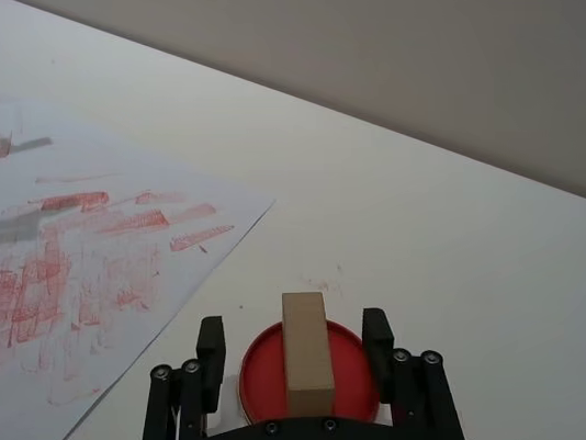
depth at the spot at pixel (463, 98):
13.5 inches
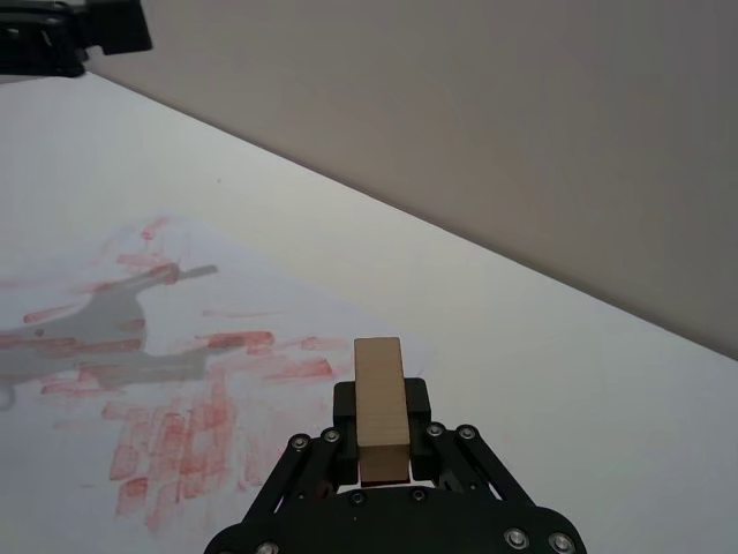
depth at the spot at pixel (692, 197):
11.6 inches
